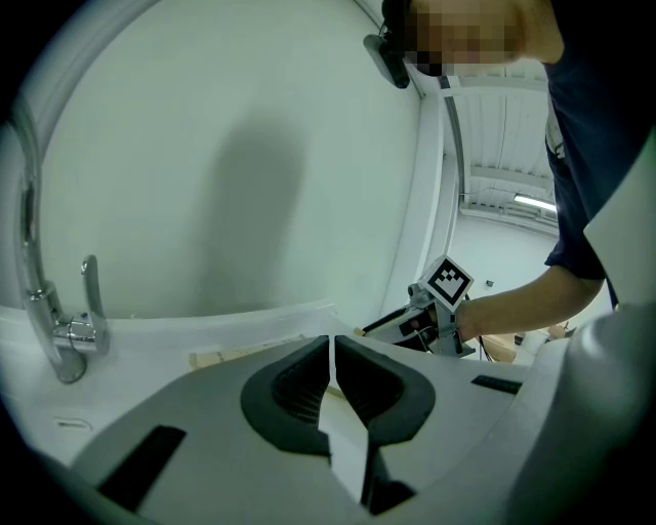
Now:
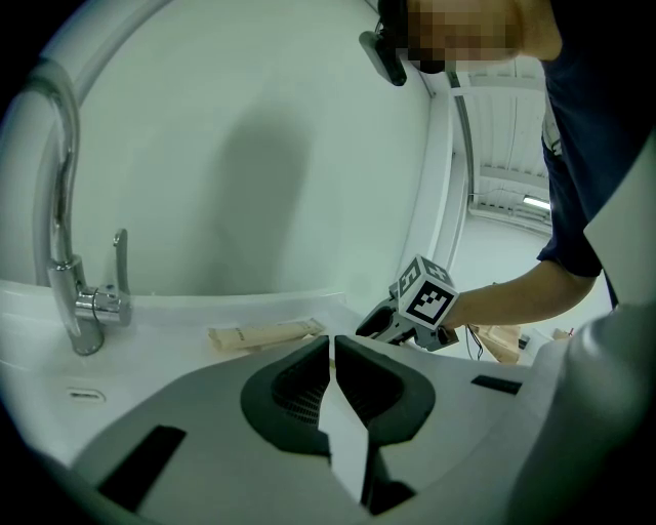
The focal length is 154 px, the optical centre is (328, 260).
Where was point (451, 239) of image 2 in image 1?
[444, 240]
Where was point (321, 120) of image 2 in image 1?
[308, 124]
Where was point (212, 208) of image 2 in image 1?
[194, 221]
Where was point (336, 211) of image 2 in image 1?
[326, 218]
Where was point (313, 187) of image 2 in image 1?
[300, 194]
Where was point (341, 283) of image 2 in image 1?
[334, 291]
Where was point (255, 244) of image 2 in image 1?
[241, 257]
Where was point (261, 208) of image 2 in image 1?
[246, 219]
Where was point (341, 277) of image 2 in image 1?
[334, 285]
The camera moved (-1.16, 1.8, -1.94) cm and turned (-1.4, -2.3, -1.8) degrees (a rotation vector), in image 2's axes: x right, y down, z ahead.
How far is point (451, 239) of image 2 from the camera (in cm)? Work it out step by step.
In image 1: (444, 240)
Lens distortion: too large to triangulate
Depth ~ 161.5 cm
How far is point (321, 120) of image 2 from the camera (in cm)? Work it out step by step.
In image 1: (308, 124)
Lens distortion: too large to triangulate
Depth ~ 39.1 cm
